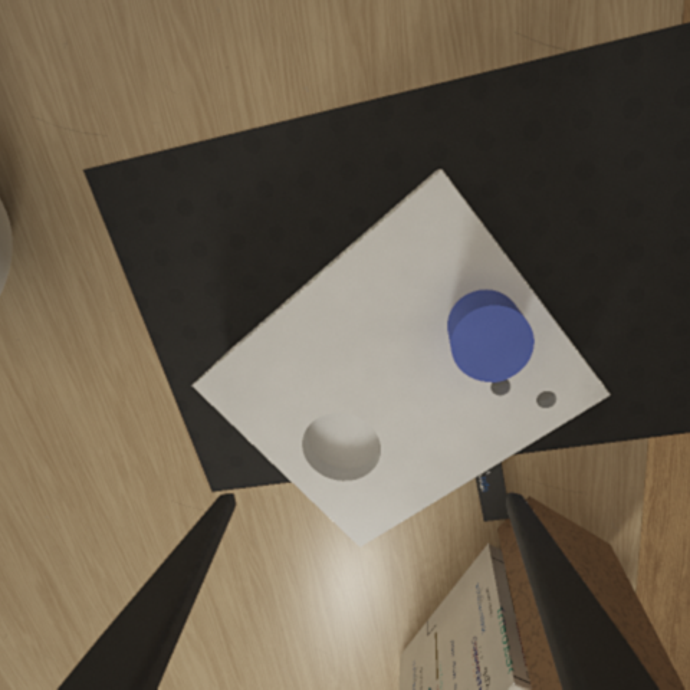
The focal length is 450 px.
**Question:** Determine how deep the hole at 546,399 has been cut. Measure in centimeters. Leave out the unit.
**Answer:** 1.1

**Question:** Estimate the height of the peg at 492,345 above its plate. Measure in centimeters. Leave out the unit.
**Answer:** 3.3

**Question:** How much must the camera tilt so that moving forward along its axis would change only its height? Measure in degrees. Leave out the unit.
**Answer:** 23

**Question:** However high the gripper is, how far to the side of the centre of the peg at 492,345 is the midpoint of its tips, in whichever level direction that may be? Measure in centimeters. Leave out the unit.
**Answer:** 6.1

